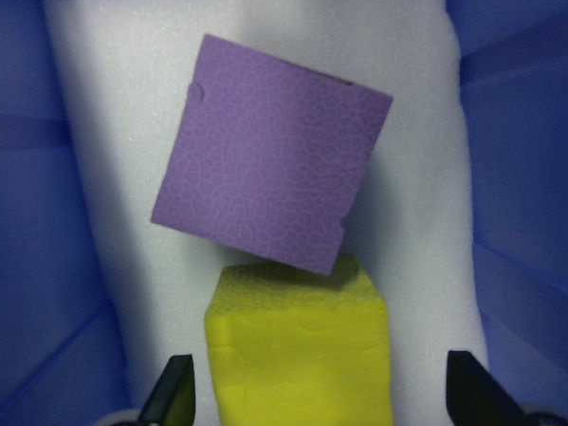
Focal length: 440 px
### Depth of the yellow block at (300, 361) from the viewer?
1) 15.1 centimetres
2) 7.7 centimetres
1) 15.1 centimetres

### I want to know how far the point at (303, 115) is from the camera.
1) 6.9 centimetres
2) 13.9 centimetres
2) 13.9 centimetres

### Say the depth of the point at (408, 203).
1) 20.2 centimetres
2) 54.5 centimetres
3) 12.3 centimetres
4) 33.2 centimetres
1) 20.2 centimetres

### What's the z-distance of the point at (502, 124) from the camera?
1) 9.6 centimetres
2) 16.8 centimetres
2) 16.8 centimetres

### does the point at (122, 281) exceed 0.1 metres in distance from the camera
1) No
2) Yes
2) Yes

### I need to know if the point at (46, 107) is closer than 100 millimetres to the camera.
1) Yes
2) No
2) No

